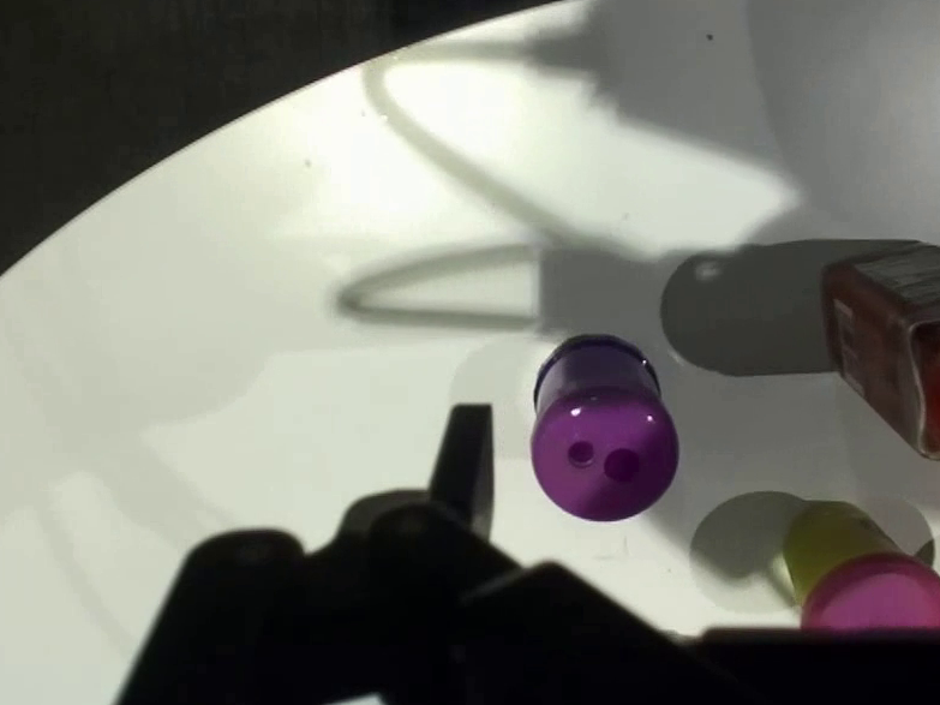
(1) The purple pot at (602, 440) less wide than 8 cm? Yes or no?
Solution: yes
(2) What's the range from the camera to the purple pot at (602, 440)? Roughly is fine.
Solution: 10 in
